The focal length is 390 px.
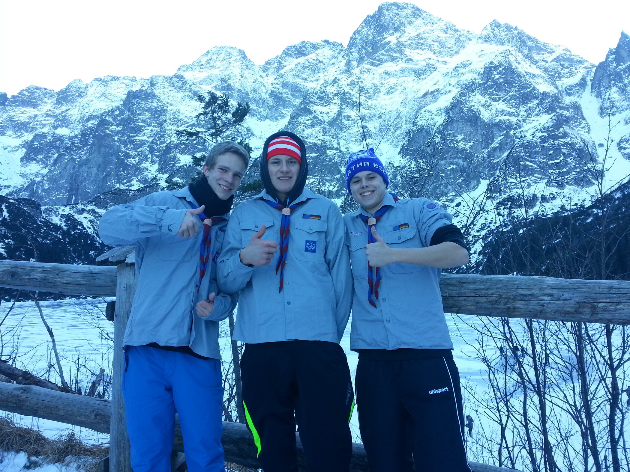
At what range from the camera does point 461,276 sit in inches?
81.2

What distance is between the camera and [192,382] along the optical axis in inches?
79.2

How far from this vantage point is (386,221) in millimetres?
2137

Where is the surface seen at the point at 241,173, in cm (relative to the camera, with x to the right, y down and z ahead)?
(-44, -37, 234)

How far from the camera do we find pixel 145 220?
6.35 feet

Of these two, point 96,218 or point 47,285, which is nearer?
point 47,285

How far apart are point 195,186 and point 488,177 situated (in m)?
4.22

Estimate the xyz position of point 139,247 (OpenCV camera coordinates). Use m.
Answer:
(-0.99, 0.07, 2.24)

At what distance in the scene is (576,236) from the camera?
4543 mm

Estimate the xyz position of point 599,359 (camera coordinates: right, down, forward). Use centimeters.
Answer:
(258, 112, 358)

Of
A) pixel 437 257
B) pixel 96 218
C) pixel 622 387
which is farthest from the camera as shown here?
pixel 96 218

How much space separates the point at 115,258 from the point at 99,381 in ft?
14.2

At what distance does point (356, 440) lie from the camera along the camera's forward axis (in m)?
5.82

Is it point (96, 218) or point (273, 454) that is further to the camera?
point (96, 218)

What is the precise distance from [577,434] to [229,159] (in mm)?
8026

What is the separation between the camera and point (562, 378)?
12.3 feet

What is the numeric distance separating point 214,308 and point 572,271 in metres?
3.47

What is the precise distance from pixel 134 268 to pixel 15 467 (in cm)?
190

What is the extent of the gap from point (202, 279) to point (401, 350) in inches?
43.4

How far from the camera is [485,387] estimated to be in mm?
12125

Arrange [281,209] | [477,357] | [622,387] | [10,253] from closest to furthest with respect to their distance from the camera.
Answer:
[281,209], [622,387], [477,357], [10,253]

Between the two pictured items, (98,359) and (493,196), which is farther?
(98,359)

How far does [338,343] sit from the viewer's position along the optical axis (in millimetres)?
1994
